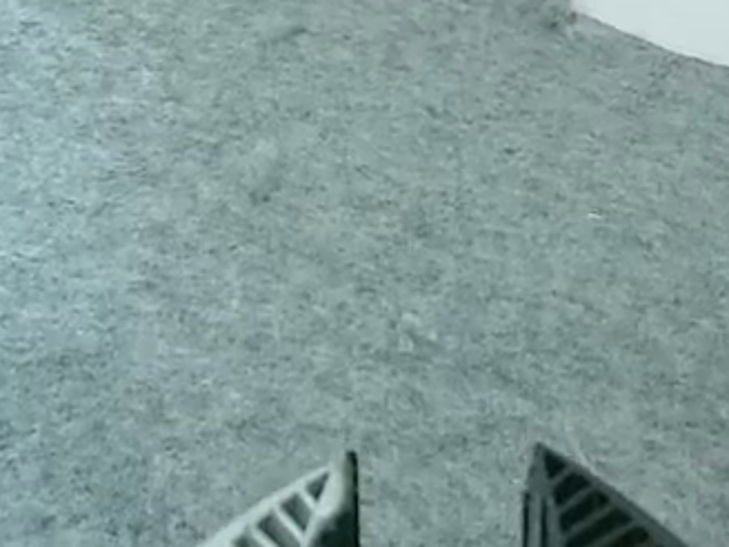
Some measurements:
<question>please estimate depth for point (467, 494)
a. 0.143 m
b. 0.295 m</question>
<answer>b</answer>
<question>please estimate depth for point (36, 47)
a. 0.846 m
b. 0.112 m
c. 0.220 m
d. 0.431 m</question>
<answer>d</answer>
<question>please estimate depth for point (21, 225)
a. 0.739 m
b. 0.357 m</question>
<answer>b</answer>
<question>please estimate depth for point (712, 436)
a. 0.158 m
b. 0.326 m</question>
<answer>b</answer>
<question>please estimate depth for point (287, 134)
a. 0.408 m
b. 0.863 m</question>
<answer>a</answer>
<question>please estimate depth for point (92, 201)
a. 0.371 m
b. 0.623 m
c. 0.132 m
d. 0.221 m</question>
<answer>a</answer>
